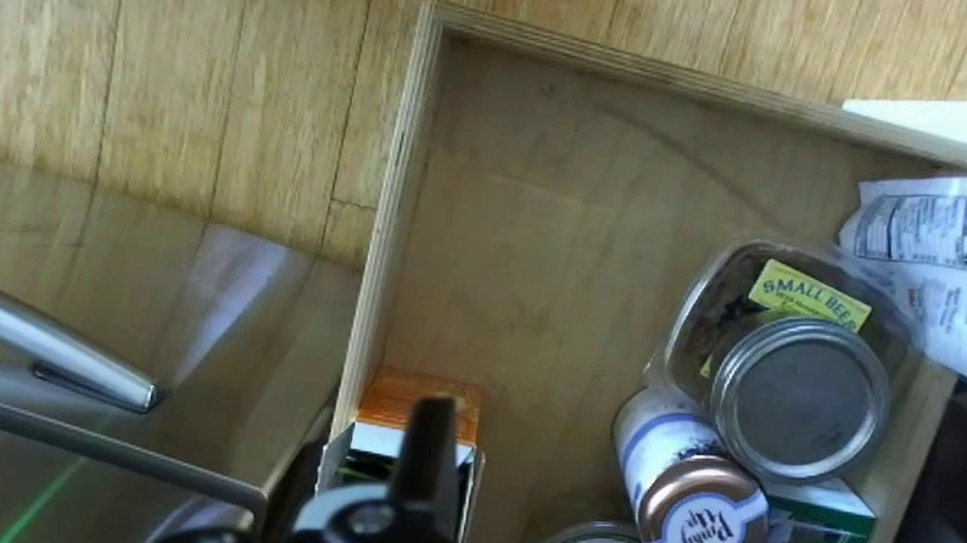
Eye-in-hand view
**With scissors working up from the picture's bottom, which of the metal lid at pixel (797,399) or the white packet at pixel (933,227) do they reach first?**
The metal lid

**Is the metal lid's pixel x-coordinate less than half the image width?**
No

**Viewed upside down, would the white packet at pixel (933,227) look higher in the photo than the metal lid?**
No

